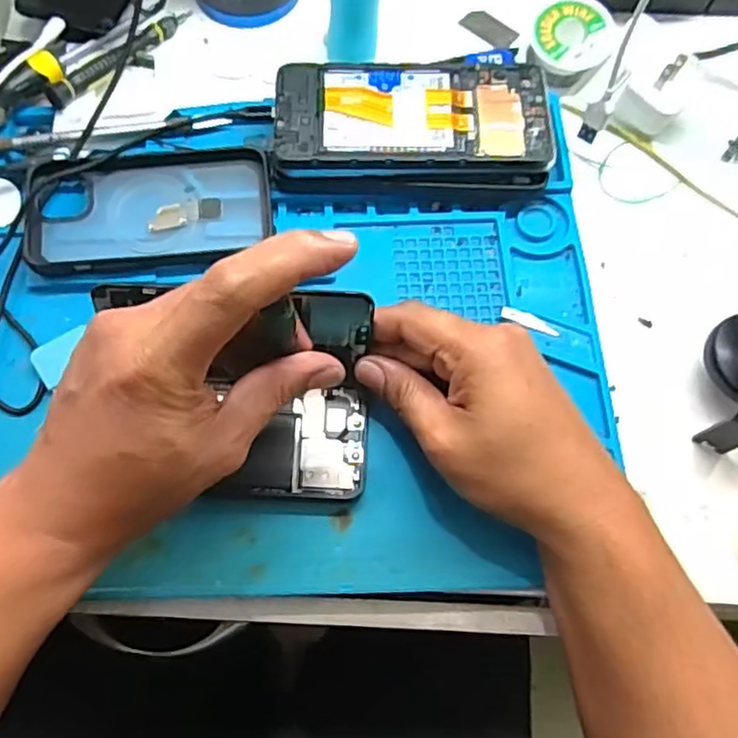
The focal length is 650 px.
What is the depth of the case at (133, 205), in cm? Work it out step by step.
Opposite edges: (26, 230), (270, 197)
Physical span ≈ 15.4 cm
Span in pixels = √((270 - 26)² + (230 - 197)²) = 246 px
Distance from the camera = focal length · physical span / span in pixels = 650 · 15.4 / 246 = 40.7 cm
